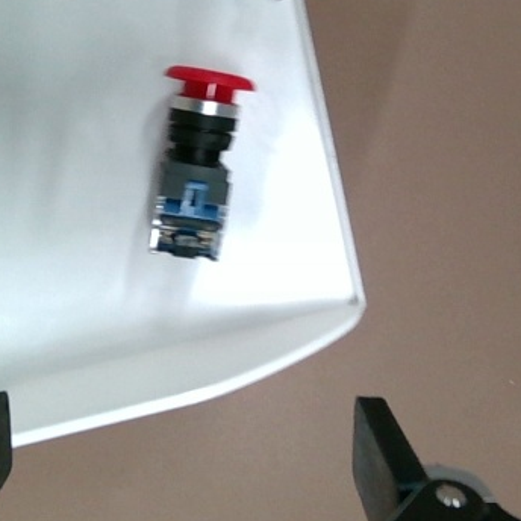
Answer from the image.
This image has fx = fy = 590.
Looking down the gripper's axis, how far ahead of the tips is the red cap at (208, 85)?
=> Looks like 3.9 in.
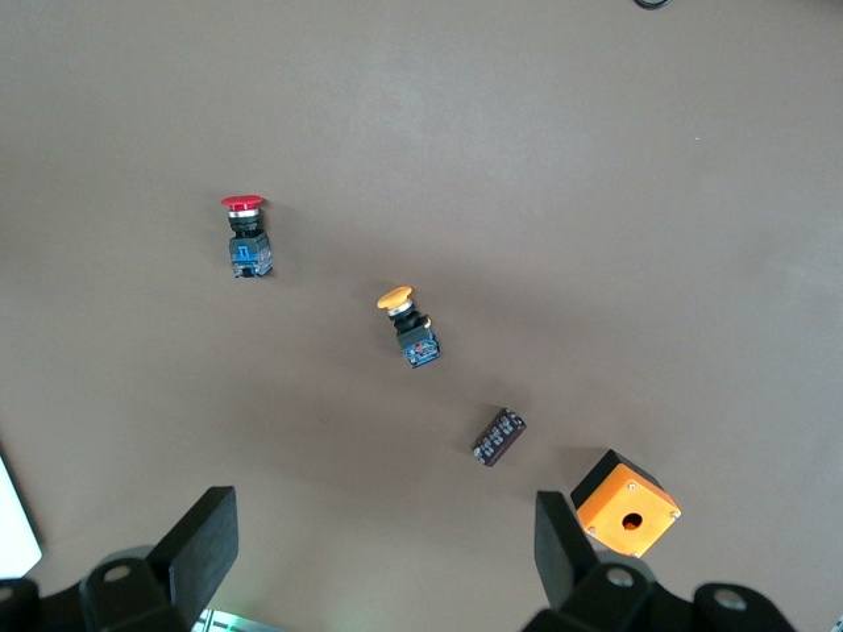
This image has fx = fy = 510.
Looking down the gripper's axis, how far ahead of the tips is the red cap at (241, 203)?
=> Looks like 13.5 in.
